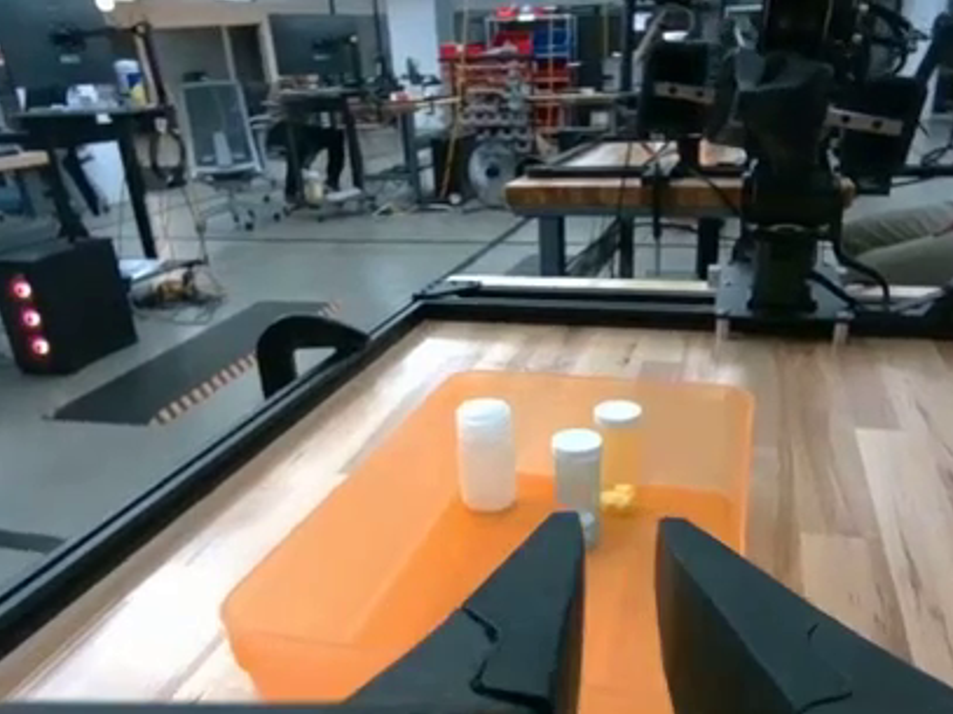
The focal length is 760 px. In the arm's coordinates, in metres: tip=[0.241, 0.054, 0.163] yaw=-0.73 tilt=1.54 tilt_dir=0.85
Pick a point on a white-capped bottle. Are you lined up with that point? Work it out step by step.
White-capped bottle: at (488, 438)
Where the gripper would land if lowered straight down: below the image
Gap right in the image ≈ -0.058 m
Gap up in the image ≈ 0.305 m
Image right, in the arm's axes = (cos(yaw), sin(yaw)) = (cos(-0.73), sin(-0.73)) = (0.745, -0.667)
Image up, in the arm's axes = (-sin(yaw), cos(yaw)) = (0.667, 0.745)
Move = gap right × image right + gap up × image up = -0.058 × (0.745, -0.667) + 0.305 × (0.667, 0.745) = (0.160, 0.266) m
Target = tip + move = (0.241, 0.054) + (0.160, 0.266) = (0.401, 0.320) m
Length of the move = √(0.160² + 0.266²) = 0.310 m
Lined up (within 0.02 m)? 0.310 ≥ 0.02, so no
